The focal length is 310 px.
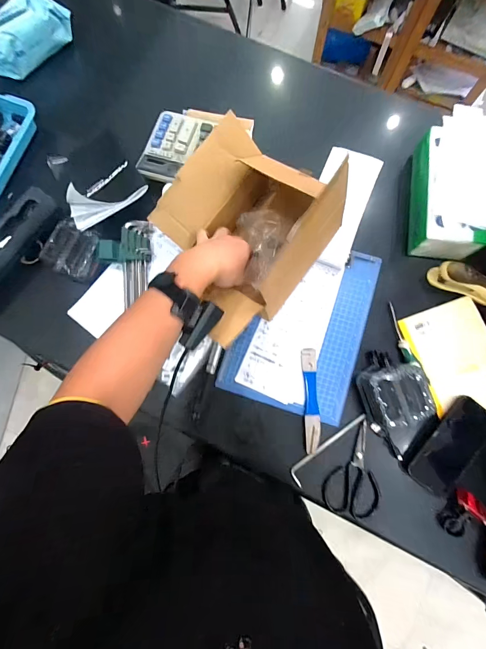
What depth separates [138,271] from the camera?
21.82 inches

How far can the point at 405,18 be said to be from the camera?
1.306 m

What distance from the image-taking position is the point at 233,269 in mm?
414

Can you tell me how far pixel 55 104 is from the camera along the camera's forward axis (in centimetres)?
70.8

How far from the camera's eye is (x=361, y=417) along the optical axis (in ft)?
1.741

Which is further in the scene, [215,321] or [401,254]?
[401,254]

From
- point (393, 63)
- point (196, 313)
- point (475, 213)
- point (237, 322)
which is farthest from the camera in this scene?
point (393, 63)

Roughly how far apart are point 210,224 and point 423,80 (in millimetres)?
1743

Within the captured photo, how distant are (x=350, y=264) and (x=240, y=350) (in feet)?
0.846

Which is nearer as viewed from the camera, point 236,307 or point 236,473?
point 236,307

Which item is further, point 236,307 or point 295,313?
point 295,313

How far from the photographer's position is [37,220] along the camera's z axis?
56.3 centimetres

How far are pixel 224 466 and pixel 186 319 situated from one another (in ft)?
0.986

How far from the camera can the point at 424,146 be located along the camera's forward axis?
0.550m

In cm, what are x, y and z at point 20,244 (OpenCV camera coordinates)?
(-40.9, -14.7, 56.3)

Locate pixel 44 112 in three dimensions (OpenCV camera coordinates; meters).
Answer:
(-0.452, -0.484, 0.699)

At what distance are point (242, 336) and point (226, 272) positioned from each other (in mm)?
173

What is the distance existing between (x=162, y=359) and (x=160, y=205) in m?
0.259

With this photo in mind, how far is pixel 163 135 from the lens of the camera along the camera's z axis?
589mm

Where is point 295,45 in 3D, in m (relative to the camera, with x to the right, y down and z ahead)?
(0.305, -1.617, 1.781)

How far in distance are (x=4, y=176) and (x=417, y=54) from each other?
1846mm

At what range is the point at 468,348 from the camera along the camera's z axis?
555mm

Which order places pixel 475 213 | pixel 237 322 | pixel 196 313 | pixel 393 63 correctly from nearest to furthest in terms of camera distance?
pixel 196 313
pixel 237 322
pixel 475 213
pixel 393 63
